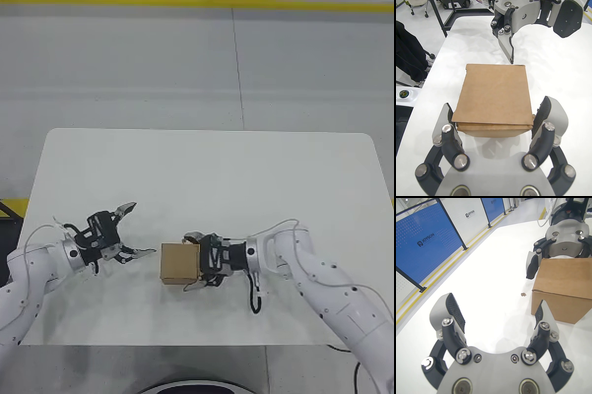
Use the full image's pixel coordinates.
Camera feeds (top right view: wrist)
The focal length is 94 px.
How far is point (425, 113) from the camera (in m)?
0.187
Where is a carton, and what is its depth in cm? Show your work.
Position in the image: (495, 96)
Opposite edges: (458, 100), (530, 101)
Apparent span = √((530 − 458)² + (101 − 100)²) = 72 px
Actual span ≈ 7.7 cm
Depth = focal length × actual span ÷ apparent span = 94 × 7.7 ÷ 72 = 10.1 cm
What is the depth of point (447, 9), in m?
1.666
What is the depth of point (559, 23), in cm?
14.1
